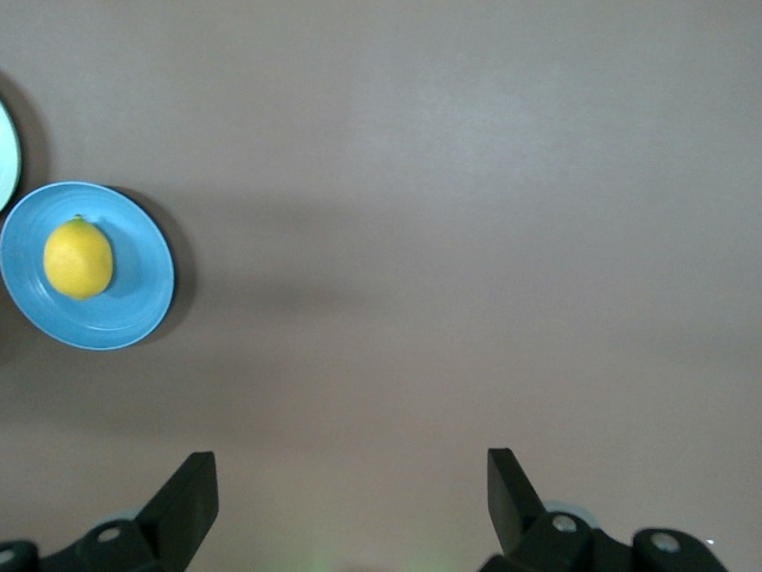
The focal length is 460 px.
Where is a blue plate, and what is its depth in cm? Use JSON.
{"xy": [114, 318], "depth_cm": 55.2}
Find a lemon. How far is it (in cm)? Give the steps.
Location: (77, 262)
Opposite edges: (59, 227), (97, 293)
Size in pixels = sqrt((97 - 59)**2 + (293 - 227)**2) = 76 px
Actual size ~ 7.9 cm
Depth = focal length * actual size / size in pixels = 460 * 7.9 / 76 = 47.8 cm
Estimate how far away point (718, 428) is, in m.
0.594
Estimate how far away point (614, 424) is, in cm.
59.4
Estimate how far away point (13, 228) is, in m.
0.514
